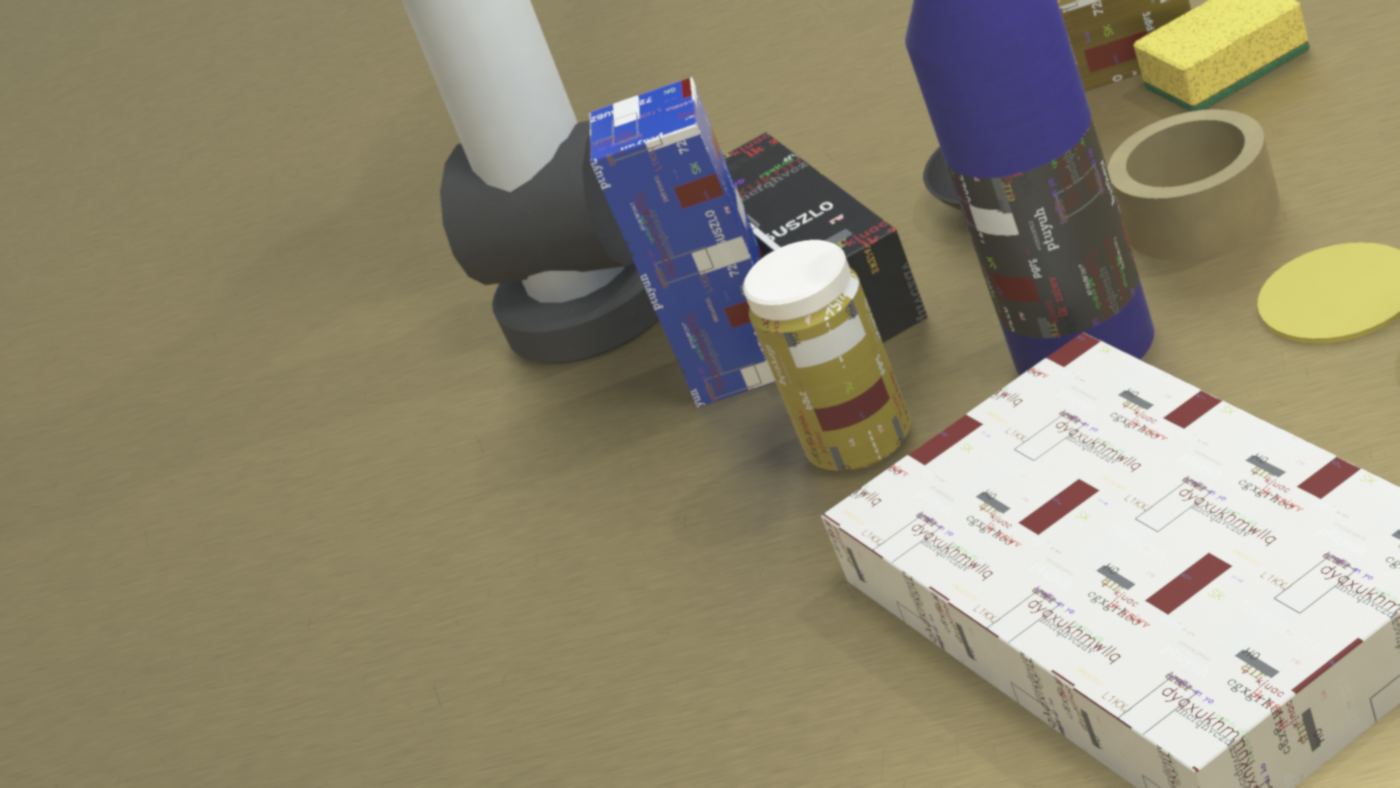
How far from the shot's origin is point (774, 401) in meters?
1.514

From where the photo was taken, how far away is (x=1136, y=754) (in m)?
1.112

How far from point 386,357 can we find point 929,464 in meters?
0.560

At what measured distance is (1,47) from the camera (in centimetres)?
261.0

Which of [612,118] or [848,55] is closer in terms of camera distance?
[612,118]

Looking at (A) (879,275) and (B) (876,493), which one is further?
(A) (879,275)

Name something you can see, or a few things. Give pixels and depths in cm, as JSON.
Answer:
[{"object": "coaster", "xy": [1333, 294], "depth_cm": 139.2}, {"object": "jar", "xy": [826, 356], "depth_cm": 137.0}]

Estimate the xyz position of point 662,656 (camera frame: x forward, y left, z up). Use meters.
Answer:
(1.345, 0.021, -0.150)

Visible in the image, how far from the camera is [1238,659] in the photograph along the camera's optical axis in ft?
3.642

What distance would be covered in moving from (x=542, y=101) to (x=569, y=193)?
6.4 cm

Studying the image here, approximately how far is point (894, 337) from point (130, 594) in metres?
0.546

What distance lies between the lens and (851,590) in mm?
1334

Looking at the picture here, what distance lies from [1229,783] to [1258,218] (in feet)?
1.641

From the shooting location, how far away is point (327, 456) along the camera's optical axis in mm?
1654

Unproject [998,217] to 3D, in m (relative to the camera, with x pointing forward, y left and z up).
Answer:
(1.351, -0.171, 0.101)

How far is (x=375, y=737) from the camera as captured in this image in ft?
4.520

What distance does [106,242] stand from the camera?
2.084m

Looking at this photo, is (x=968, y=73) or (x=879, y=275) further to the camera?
(x=879, y=275)
